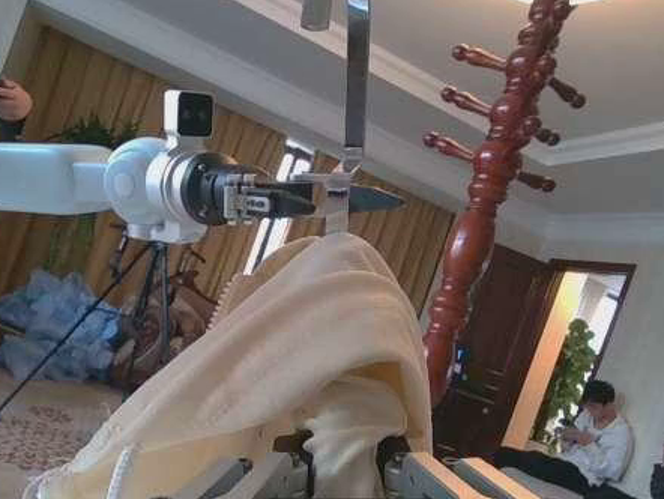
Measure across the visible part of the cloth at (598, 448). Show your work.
Real span: about 42.1 cm
Opposite edges: (586, 477), (611, 421)
Span in pixels = sqrt((611 - 586)^2 + (477 - 421)^2) = 61 px
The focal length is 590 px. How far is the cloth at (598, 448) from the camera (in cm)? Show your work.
Depth = focal length * real span / span in pixels = 590 * 42.1 / 61 = 407.2 cm
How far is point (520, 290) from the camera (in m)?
5.229
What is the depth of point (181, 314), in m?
4.035
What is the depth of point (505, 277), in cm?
517.1
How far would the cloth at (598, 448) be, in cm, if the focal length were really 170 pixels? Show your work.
Depth = focal length * real span / span in pixels = 170 * 42.1 / 61 = 117.3 cm
